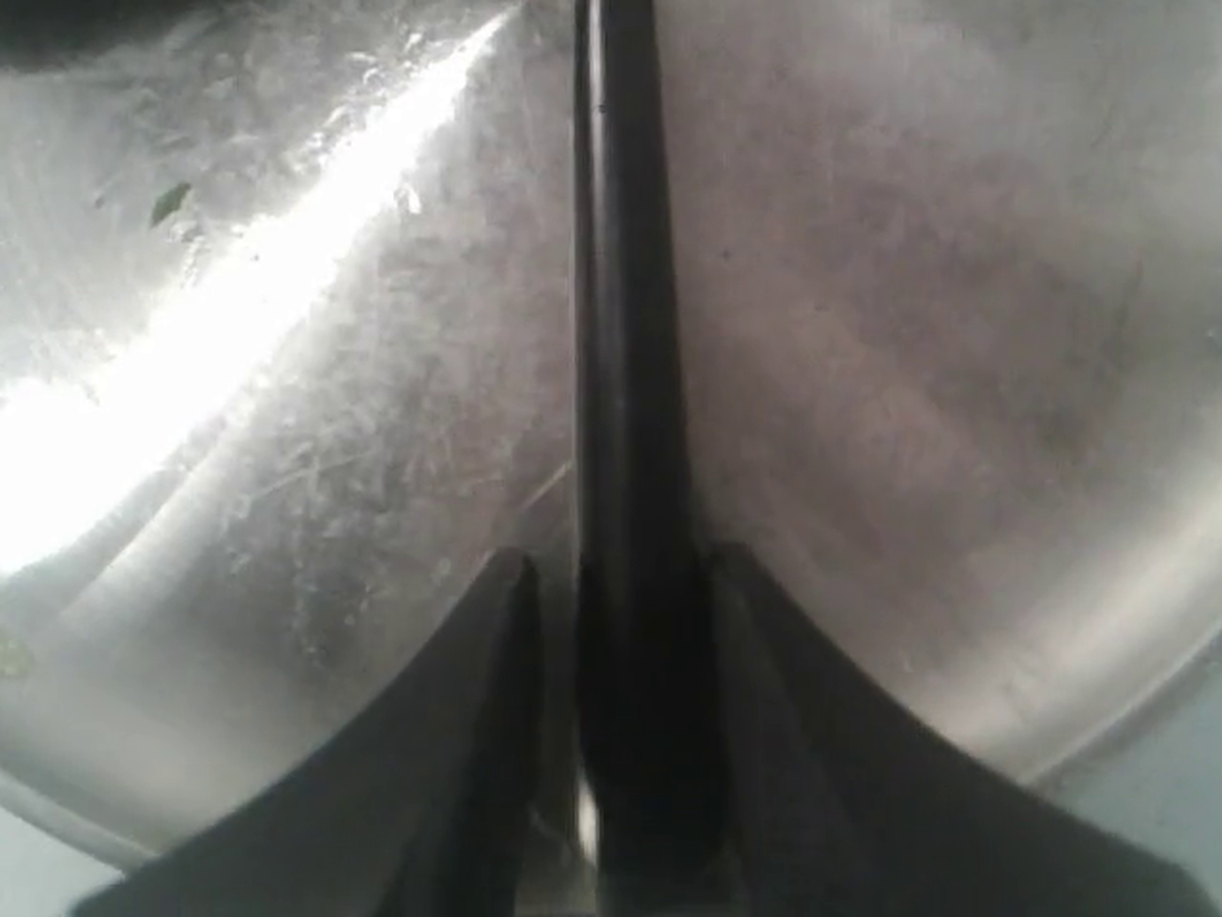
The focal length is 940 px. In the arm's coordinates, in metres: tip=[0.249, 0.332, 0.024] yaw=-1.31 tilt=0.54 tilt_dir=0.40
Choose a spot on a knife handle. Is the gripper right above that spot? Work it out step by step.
Knife handle: pixel (621, 383)
Spot straight below the gripper: (621, 682)
Offset right in the picture ≈ 0.000 m
Offset up in the picture ≈ 0.039 m
Picture right, in the arm's axes = (cos(yaw), sin(yaw)) = (cos(-1.31), sin(-1.31)) = (0.258, -0.966)
Picture up, in the arm's axes = (-sin(yaw), cos(yaw)) = (0.966, 0.258)
Move = offset right × picture right + offset up × picture up = 0.000 × (0.258, -0.966) + 0.039 × (0.966, 0.258) = (0.038, 0.010) m
Goal = tip + move = (0.249, 0.332) + (0.038, 0.010) = (0.287, 0.342) m
Length of the move = √(0.038² + 0.010²) = 0.039 m
Lined up (within 0.02 m)? 0.039 ≥ 0.02, so no
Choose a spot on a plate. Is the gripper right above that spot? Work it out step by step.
Plate: pixel (917, 383)
Spot straight below the gripper: (621, 682)
Offset right in the picture ≈ 0.038 m
Offset up in the picture ≈ 0.039 m
Picture right, in the arm's axes = (cos(yaw), sin(yaw)) = (cos(-1.31), sin(-1.31)) = (0.258, -0.966)
Picture up, in the arm's axes = (-sin(yaw), cos(yaw)) = (0.966, 0.258)
Move = offset right × picture right + offset up × picture up = 0.038 × (0.258, -0.966) + 0.039 × (0.966, 0.258) = (0.047, -0.027) m
Goal = tip + move = (0.249, 0.332) + (0.047, -0.027) = (0.296, 0.305) m
Length of the move = √(0.047² + (-0.027)²) = 0.054 m
Lined up (within 0.02 m)? 0.054 ≥ 0.02, so no
